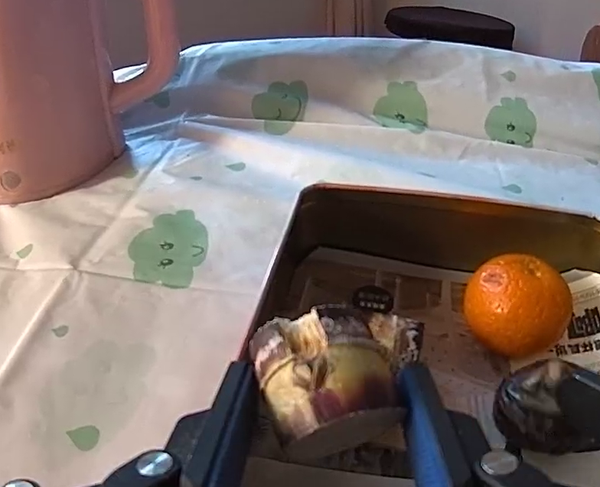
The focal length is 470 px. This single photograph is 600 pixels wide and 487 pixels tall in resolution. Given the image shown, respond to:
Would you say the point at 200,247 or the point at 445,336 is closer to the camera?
the point at 445,336

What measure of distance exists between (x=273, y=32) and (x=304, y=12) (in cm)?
28.2

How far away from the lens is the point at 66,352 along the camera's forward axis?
18.7 centimetres

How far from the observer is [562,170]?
315mm

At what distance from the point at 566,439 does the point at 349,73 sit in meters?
0.318

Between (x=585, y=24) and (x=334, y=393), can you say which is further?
(x=585, y=24)

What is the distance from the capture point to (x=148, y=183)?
1.000 ft

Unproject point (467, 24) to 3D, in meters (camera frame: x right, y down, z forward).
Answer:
(0.717, -0.964, 1.784)

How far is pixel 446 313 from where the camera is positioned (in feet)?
0.664

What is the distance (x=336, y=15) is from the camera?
213.0 cm

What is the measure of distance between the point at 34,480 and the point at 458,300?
0.645 feet

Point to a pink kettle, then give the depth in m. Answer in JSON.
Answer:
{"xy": [48, 56], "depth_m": 0.267}

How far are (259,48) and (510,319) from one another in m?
0.322

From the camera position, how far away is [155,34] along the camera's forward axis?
30.6 cm

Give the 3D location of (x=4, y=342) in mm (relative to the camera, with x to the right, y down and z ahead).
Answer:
(-144, 47, 191)

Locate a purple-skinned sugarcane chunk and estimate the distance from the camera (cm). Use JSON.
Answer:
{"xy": [320, 377], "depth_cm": 9.8}

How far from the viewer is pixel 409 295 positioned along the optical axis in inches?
8.32

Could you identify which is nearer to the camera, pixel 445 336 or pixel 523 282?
pixel 523 282

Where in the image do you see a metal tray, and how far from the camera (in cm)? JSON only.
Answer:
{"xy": [448, 212], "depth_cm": 20.4}

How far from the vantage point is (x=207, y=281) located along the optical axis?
0.225m
